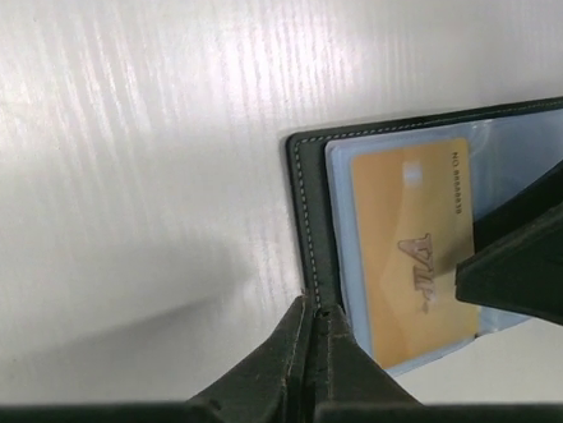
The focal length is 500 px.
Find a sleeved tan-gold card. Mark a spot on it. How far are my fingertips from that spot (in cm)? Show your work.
Where the fingertips would meet: pixel (322, 316), depth ~ 14.9 cm
Sleeved tan-gold card: pixel (412, 189), depth ~ 19.3 cm
Forward = object depth - fingertip depth = 19.3 - 14.9 = 4.4 cm
Right of the fingertips ~ 3.3 cm
Down from the fingertips ~ -4.3 cm
Straight-line distance = sqrt(forward**2 + right**2 + down**2) = sqrt(4.4**2 + 3.3**2 + (-4.3)**2) = 7.0 cm
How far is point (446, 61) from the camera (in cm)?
20.4
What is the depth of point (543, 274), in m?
0.172
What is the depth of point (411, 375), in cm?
22.2
